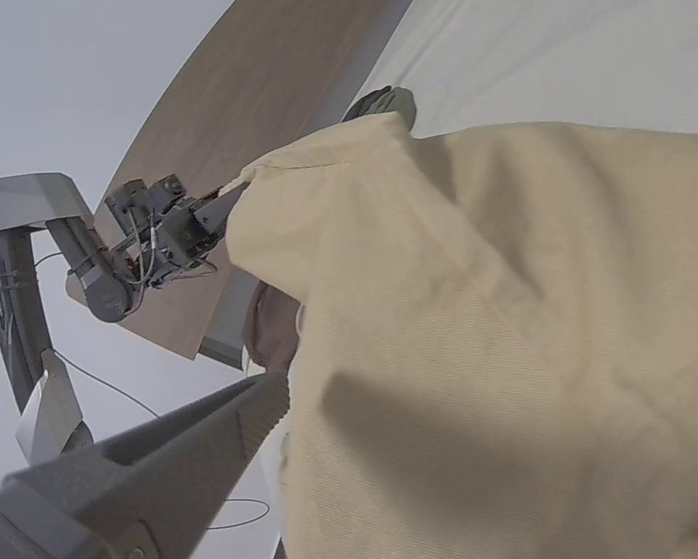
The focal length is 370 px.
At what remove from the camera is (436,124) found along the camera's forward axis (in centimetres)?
35.2

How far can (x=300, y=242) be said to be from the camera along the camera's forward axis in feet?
0.821

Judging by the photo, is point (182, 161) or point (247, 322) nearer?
point (247, 322)

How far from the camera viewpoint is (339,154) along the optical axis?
241 millimetres

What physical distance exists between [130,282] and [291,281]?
0.271 m

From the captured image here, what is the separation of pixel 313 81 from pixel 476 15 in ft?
2.368

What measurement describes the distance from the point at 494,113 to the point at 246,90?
914mm

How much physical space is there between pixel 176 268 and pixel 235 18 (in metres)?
0.908

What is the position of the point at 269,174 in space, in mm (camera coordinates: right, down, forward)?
(-72, -88, 319)

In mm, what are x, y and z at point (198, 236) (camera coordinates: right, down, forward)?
(-161, -40, 395)

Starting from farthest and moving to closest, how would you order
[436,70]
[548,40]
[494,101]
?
[436,70]
[494,101]
[548,40]

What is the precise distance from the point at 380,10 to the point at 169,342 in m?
1.177

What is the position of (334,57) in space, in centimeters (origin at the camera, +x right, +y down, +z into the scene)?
(-7.5, -66.4, 101.1)

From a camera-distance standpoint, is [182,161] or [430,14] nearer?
[430,14]

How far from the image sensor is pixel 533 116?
199 mm

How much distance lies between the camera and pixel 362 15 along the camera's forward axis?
39.99 inches

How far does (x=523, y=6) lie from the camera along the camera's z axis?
26.3 centimetres

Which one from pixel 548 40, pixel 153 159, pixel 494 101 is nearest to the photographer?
pixel 548 40

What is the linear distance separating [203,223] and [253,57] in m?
0.808

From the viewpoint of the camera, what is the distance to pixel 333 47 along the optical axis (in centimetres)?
100.5

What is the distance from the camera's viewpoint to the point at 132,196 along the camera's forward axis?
1.398 feet

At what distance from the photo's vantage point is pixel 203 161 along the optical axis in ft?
3.140
